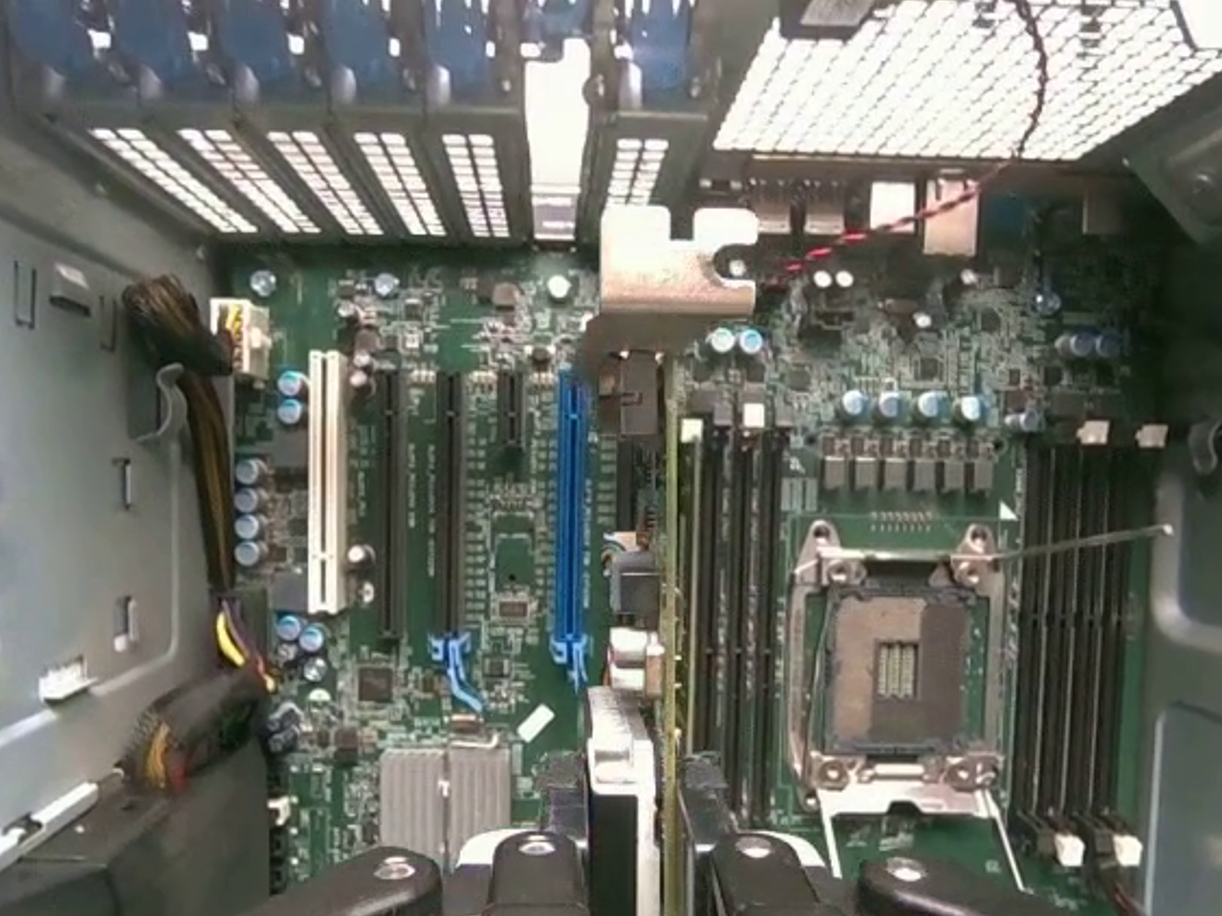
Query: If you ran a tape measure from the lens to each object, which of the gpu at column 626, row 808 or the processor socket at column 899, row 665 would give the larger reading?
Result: The processor socket.
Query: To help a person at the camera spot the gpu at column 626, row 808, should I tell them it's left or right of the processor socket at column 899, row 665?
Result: Left.
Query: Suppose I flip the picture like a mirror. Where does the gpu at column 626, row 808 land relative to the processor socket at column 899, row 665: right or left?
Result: Right.
